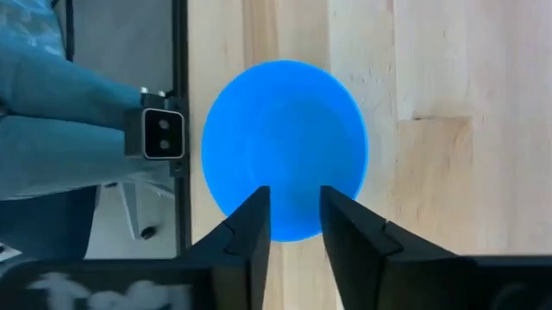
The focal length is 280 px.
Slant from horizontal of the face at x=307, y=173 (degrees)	6
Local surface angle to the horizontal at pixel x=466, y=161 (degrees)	0
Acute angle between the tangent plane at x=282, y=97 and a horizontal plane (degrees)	59
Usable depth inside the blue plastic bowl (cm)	4
